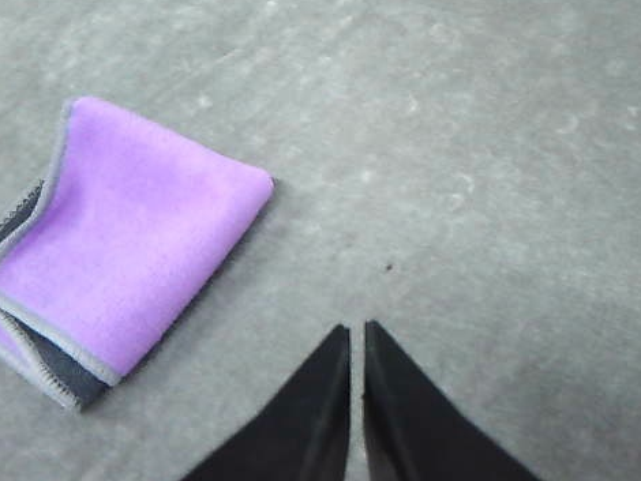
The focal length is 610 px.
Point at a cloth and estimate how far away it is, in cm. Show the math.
Position in the image: (113, 241)
Endpoints: (15, 369), (180, 135)
Apparent span = sqrt((180 - 15)^2 + (369 - 135)^2) = 286 px
True span: about 13.2 cm
Distance = focal length * true span / apparent span = 610 * 13.2 / 286 = 28.2 cm
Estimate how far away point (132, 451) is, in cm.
25.3
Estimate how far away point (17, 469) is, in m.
0.260
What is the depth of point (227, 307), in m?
0.285
